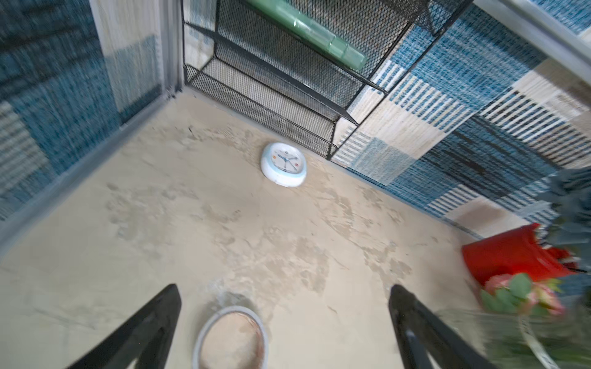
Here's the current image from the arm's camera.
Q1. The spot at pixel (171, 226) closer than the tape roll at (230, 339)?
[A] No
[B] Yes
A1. A

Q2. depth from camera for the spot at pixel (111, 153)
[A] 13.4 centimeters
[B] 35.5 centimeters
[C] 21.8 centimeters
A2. B

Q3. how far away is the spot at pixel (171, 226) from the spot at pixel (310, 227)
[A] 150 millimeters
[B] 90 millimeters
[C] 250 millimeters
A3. C

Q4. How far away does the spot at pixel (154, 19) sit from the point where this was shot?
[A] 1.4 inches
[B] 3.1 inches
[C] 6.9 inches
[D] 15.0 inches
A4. D

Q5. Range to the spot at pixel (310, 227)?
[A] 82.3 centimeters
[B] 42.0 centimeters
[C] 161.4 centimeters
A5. B

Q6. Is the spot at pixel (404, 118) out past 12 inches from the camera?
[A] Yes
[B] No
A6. A

